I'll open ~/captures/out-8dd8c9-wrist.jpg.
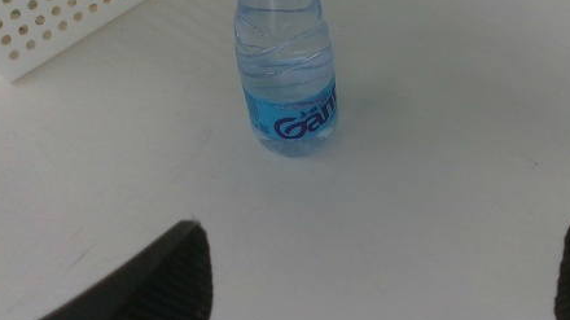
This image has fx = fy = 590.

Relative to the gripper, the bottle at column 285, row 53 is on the left.
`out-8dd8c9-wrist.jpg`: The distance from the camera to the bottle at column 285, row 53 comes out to 357mm.
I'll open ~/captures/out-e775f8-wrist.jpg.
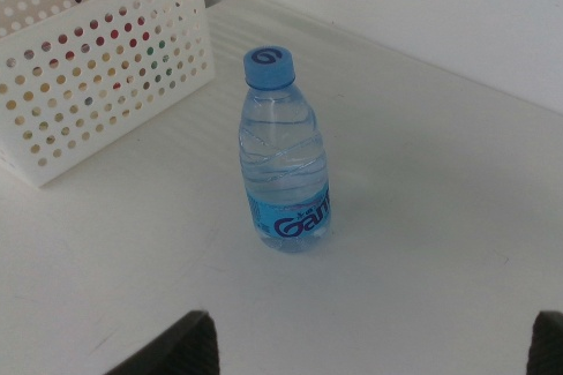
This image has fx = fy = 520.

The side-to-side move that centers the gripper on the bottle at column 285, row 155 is 50mm to the left.
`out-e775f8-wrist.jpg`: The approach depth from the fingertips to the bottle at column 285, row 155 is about 245mm.
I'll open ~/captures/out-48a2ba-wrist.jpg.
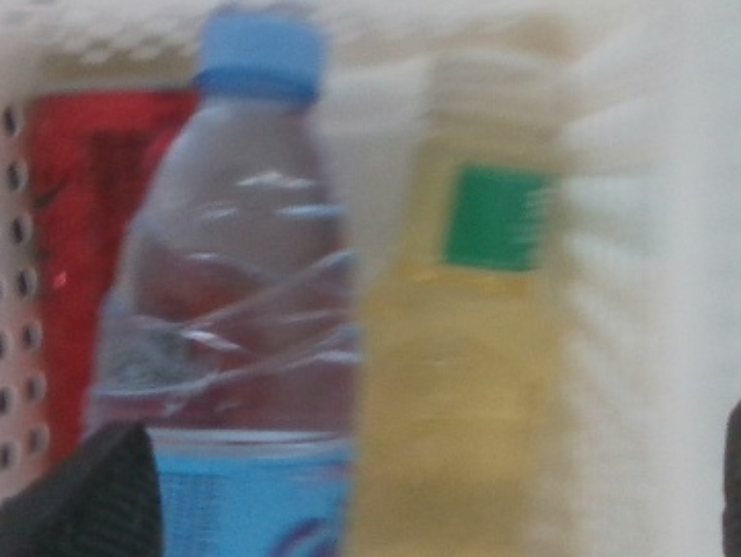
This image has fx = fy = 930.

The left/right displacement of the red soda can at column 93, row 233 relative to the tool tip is 96mm to the left.
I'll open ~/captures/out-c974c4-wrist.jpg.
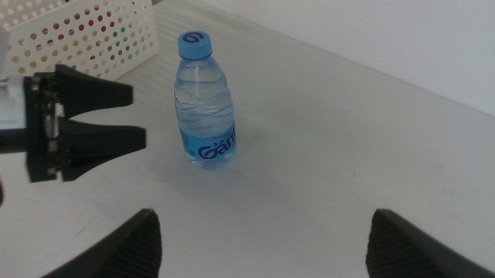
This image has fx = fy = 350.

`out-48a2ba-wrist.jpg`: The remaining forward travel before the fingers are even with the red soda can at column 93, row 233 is 147mm.
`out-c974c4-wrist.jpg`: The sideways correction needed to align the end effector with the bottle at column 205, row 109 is 51mm to the left.
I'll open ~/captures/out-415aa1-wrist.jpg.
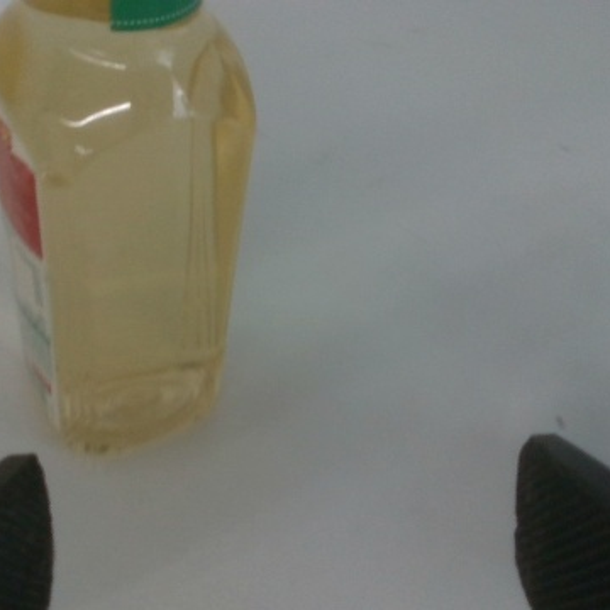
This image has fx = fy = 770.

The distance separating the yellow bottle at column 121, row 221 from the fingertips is 97mm.
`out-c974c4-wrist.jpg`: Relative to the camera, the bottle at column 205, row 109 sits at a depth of 358mm.
